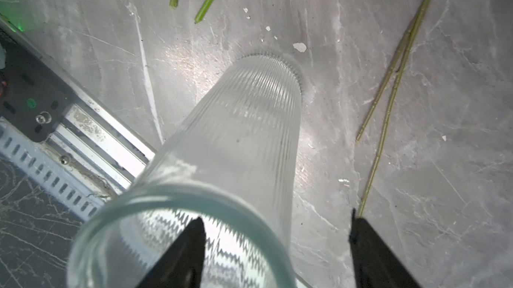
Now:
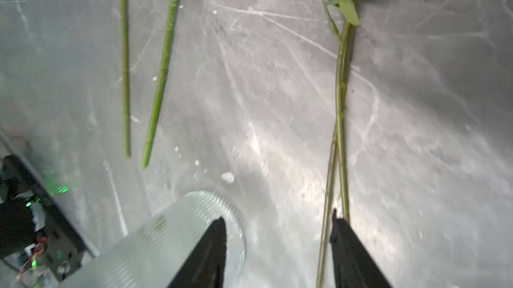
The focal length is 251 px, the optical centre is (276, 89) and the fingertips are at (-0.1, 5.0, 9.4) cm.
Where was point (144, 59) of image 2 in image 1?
out of view
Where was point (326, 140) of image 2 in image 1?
[399, 31]
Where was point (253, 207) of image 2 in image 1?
[317, 75]
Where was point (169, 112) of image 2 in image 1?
out of view
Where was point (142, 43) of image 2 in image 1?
out of view
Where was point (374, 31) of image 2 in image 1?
out of view
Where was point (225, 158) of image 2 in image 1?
[301, 29]
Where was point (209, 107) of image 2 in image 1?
out of view
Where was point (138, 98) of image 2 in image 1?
out of view
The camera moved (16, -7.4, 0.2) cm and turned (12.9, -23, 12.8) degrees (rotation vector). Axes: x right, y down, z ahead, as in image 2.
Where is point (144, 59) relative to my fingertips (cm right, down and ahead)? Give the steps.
Same point in image 1: out of view, so can't triangulate
Depth by eye ≈ 25.8 cm
Right of the camera ≈ -13.7 cm
Down from the camera ≈ -2.8 cm
From the fingertips = (right, down, depth) - fingertips = (-13.7, -2.8, 25.8) - (-0.1, 5.0, 9.4) = (-13.6, -7.8, 16.4) cm
Is that point where the fingertips would close? no
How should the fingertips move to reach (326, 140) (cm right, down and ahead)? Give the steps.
Same point in image 1: (399, 31)
Lens distortion: small
Without the rotation = (399, 31) rotated by (-12.9, 23, -12.8) degrees = (536, 33)
Disparity in x = 536 - 326 = 210 px
Pixels from centre = 536 - 276 = 260 px
Depth = (focal length · move right - pixels from centre · move ahead) / disparity = (251 · 16 - 260 · 0.2) / 210 = (4016 - 52) / 210 = 3964 / 210 = 18.9 cm
Right of the camera ≈ 3.8 cm
Down from the camera ≈ 3.6 cm
From the fingertips = (right, down, depth) - fingertips = (3.8, 3.6, 18.9) - (-0.1, 5.0, 9.4) = (3.9, -1.4, 9.5) cm
Is that point where the fingertips would close? no
